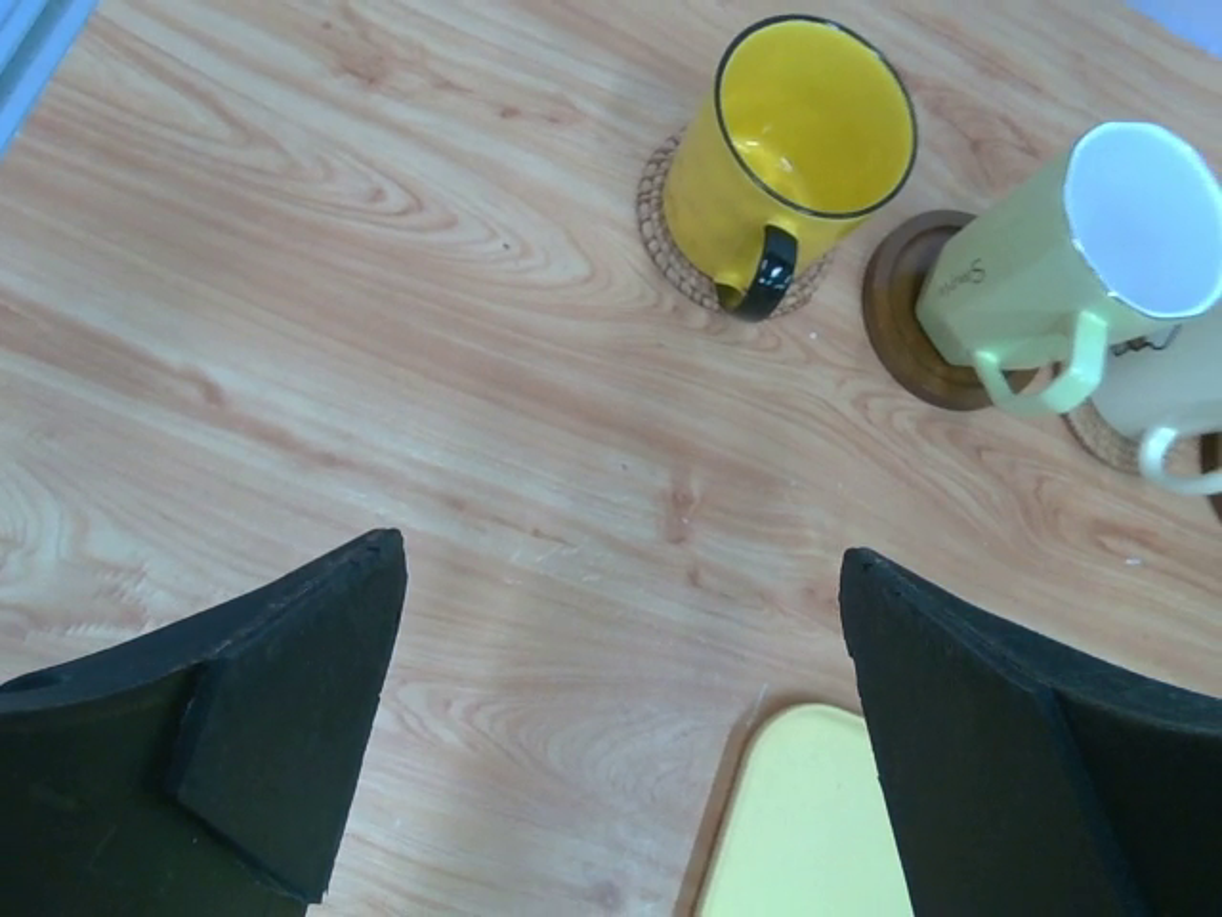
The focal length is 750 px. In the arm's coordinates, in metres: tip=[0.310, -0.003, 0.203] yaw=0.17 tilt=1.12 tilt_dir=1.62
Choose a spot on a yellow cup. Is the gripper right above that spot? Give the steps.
Yellow cup: at (812, 144)
Where the gripper would land: (517, 599)
Offset right in the image ≈ 0.121 m
Offset up in the image ≈ 0.216 m
Image right, in the arm's axes = (cos(yaw), sin(yaw)) = (cos(0.17), sin(0.17)) = (0.986, 0.169)
Image up, in the arm's axes = (-sin(yaw), cos(yaw)) = (-0.169, 0.986)
Move = offset right * image right + offset up * image up = 0.121 * (0.986, 0.169) + 0.216 * (-0.169, 0.986) = (0.083, 0.233) m
Goal = tip + move = (0.310, -0.003) + (0.083, 0.233) = (0.393, 0.230) m
Length of the move = sqrt(0.083^2 + 0.233^2) = 0.247 m
Lined up (within 0.02 m)? 0.247 >= 0.02, so no
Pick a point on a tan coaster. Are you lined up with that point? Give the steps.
Tan coaster: at (655, 232)
Where the gripper would land: (517, 599)
Offset right in the image ≈ 0.055 m
Offset up in the image ≈ 0.179 m
Image right, in the arm's axes = (cos(yaw), sin(yaw)) = (cos(0.17), sin(0.17)) = (0.986, 0.169)
Image up, in the arm's axes = (-sin(yaw), cos(yaw)) = (-0.169, 0.986)
Move = offset right * image right + offset up * image up = 0.055 * (0.986, 0.169) + 0.179 * (-0.169, 0.986) = (0.024, 0.186) m
Goal = tip + move = (0.310, -0.003) + (0.024, 0.186) = (0.334, 0.183) m
Length of the move = sqrt(0.024^2 + 0.186^2) = 0.188 m
Lined up (within 0.02 m)? 0.188 >= 0.02, so no
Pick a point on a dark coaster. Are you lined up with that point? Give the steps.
Dark coaster: at (898, 325)
Where the gripper would land: (517, 599)
Offset right in the image ≈ 0.184 m
Offset up in the image ≈ 0.144 m
Image right, in the arm's axes = (cos(yaw), sin(yaw)) = (cos(0.17), sin(0.17)) = (0.986, 0.169)
Image up, in the arm's axes = (-sin(yaw), cos(yaw)) = (-0.169, 0.986)
Move = offset right * image right + offset up * image up = 0.184 * (0.986, 0.169) + 0.144 * (-0.169, 0.986) = (0.157, 0.173) m
Goal = tip + move = (0.310, -0.003) + (0.157, 0.173) = (0.467, 0.170) m
Length of the move = sqrt(0.157^2 + 0.173^2) = 0.234 m
Lined up (within 0.02 m)? 0.234 >= 0.02, so no
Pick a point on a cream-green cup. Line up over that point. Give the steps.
Cream-green cup: at (1070, 239)
Where the gripper would land: (517, 599)
Offset right in the image ≈ 0.187 m
Offset up in the image ≈ 0.135 m
Image right, in the arm's axes = (cos(yaw), sin(yaw)) = (cos(0.17), sin(0.17)) = (0.986, 0.169)
Image up, in the arm's axes = (-sin(yaw), cos(yaw)) = (-0.169, 0.986)
Move = offset right * image right + offset up * image up = 0.187 * (0.986, 0.169) + 0.135 * (-0.169, 0.986) = (0.162, 0.165) m
Goal = tip + move = (0.310, -0.003) + (0.162, 0.165) = (0.472, 0.162) m
Length of the move = sqrt(0.162^2 + 0.165^2) = 0.231 m
Already lined up (within 0.02 m)? 0.231 >= 0.02, so no
